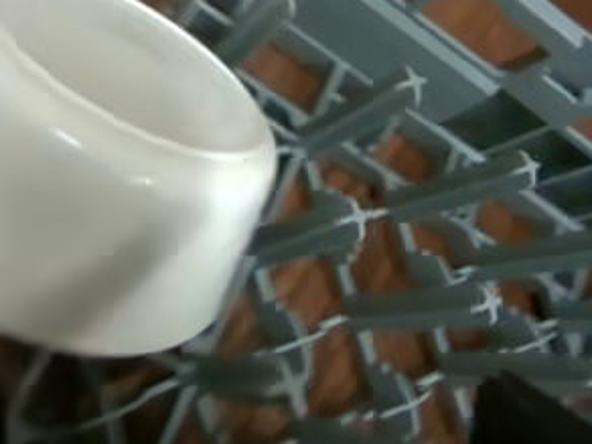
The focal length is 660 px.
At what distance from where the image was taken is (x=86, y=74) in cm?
14.9

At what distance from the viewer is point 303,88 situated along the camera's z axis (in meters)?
0.299

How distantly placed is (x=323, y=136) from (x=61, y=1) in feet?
0.450

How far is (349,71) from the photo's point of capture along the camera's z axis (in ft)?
0.988

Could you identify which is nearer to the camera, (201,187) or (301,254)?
(201,187)

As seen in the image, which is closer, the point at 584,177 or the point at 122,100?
the point at 122,100

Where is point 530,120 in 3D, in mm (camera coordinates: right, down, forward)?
(103, -46, 300)

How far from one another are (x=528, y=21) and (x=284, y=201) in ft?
0.387

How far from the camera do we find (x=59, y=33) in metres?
0.151

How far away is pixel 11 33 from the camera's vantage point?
0.454 ft

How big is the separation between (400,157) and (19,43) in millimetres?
207

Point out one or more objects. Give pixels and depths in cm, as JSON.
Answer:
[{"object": "small white cup", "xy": [61, 157], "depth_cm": 13.5}, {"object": "white bowl", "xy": [102, 217], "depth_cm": 14.2}]

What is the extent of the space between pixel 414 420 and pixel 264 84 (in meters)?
0.152

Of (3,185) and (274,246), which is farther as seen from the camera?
(274,246)

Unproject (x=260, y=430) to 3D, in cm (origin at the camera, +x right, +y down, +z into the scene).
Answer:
(-1.4, 7.8, 25.5)

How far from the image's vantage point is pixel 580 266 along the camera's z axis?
27.3cm

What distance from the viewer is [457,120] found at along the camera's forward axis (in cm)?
31.4

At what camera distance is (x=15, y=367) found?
0.216m
